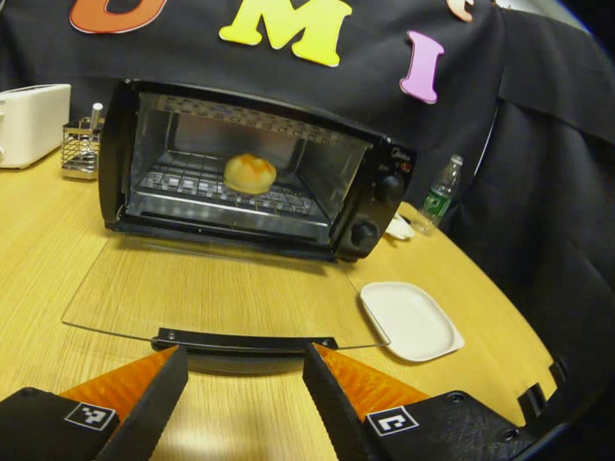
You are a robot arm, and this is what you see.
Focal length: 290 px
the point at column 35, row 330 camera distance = 123 mm
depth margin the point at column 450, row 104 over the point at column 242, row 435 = 643 mm
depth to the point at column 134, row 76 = 481 mm
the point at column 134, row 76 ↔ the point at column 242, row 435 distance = 765 mm
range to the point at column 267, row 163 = 334 mm
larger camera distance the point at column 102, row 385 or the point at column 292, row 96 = the point at column 292, row 96
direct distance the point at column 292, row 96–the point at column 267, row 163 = 442 mm
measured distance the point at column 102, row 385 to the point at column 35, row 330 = 133 mm
